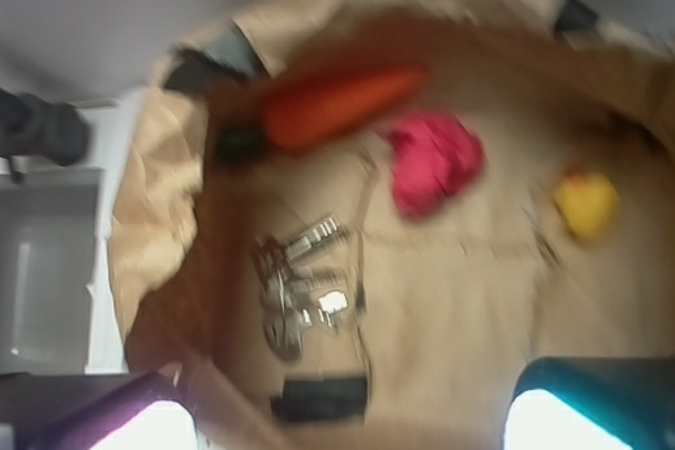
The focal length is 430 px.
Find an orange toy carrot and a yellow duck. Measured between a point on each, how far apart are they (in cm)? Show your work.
Orange toy carrot: pixel (314, 111), depth ≈ 24.2 cm
Yellow duck: pixel (585, 197), depth ≈ 22.3 cm
Gap in the image plane ≈ 15.3 cm
Depth gap = 24.2 - 22.3 = 1.9 cm
Total distance = sqrt(gap in the image plane^2 + depth gap^2) = sqrt(15.3^2 + 1.9^2) = 15.4 cm
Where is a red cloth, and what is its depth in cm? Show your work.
Pixel: (438, 157)
Edge pixels: (392, 182), (466, 129)
Apparent size = sqrt((466 - 392)^2 + (182 - 129)^2) = 91 px
Real size ≈ 4.9 cm
Depth = focal length * real size / apparent size = 430 * 4.9 / 91 = 23.2 cm
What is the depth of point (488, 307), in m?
0.240
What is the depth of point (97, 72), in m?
0.283
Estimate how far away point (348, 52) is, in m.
0.203
